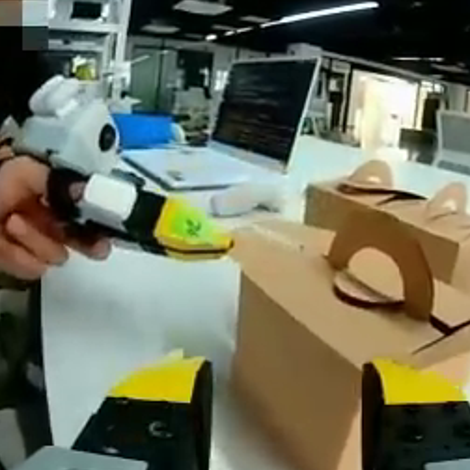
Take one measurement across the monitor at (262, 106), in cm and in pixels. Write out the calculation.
Actual size ≈ 23.2 cm
Opposite edges: (248, 156), (277, 58)
Apparent size = √((277 − 248)² + (156 − 58)²) = 102 px
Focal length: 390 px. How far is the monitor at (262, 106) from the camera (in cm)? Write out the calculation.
Depth = focal length × actual size ÷ apparent size = 390 × 23.2 ÷ 102 = 88.7 cm
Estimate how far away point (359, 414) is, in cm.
13.0
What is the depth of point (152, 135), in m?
1.120
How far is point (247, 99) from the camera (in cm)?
92.0
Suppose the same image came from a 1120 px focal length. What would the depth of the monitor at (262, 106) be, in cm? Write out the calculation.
Depth = focal length × actual size ÷ apparent size = 1120 × 23.2 ÷ 102 = 254.7 cm
